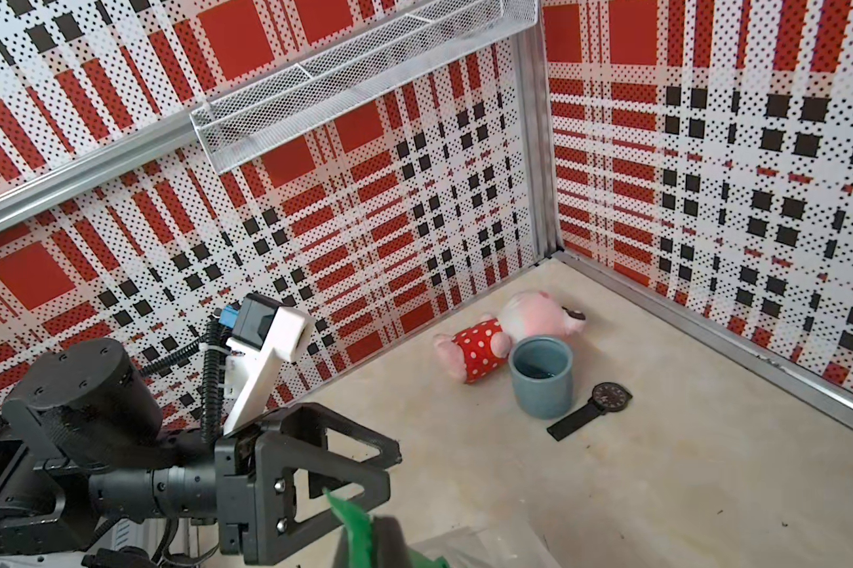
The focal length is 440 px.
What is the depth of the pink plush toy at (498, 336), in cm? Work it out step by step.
Actual size ~ 17.7 cm
Edges: (442, 364), (560, 306)
Size in the image = sqrt((560 - 442)**2 + (364 - 306)**2) = 131 px
Distance = focal length * actual size / size in the image = 440 * 17.7 / 131 = 59.5 cm
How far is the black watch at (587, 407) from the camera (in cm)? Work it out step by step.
Actual size ~ 10.9 cm
Edges: (548, 427), (626, 389)
Size in the image = sqrt((626 - 548)**2 + (427 - 389)**2) = 87 px
Distance = focal length * actual size / size in the image = 440 * 10.9 / 87 = 55.1 cm
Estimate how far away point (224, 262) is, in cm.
66.1
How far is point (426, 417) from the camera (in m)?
0.636
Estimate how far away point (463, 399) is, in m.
0.638
